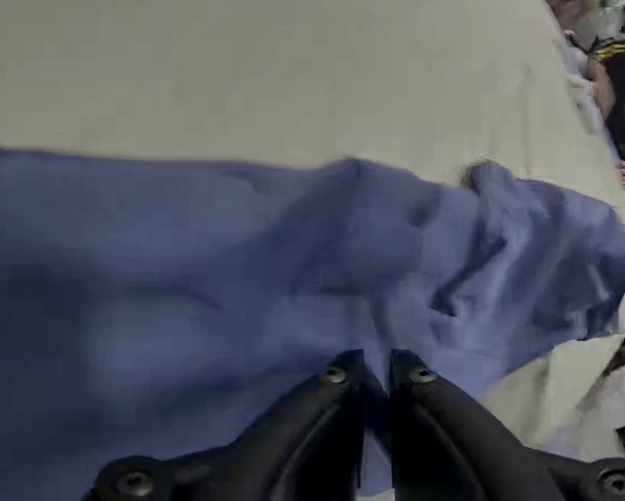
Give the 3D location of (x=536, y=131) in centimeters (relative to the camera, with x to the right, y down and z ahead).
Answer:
(24.8, -13.0, 28.6)

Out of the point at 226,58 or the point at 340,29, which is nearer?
the point at 226,58

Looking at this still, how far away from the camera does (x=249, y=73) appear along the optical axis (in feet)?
0.45

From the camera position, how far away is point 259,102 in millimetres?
137

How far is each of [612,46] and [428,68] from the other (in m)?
1.03

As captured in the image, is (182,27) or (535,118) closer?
(182,27)

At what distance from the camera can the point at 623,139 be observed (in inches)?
25.54

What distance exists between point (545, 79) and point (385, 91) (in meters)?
0.39

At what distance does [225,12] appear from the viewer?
13.1 cm

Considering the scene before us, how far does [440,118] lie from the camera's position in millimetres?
198

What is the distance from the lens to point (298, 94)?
0.15 meters

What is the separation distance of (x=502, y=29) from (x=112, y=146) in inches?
18.10

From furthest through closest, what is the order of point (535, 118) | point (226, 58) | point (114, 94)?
point (535, 118)
point (226, 58)
point (114, 94)

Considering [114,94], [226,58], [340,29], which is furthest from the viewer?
[340,29]

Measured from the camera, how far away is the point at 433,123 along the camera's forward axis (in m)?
0.19

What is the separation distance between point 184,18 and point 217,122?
59 mm

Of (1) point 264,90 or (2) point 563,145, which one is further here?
(2) point 563,145

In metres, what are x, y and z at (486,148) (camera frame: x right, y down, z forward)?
(0.137, -0.080, 0.223)

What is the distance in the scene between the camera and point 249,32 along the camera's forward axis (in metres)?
0.14

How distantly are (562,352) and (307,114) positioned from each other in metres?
0.30

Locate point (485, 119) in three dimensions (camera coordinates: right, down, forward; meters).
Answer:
(0.142, -0.108, 0.229)

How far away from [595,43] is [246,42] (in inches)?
173.33

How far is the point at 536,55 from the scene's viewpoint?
365mm
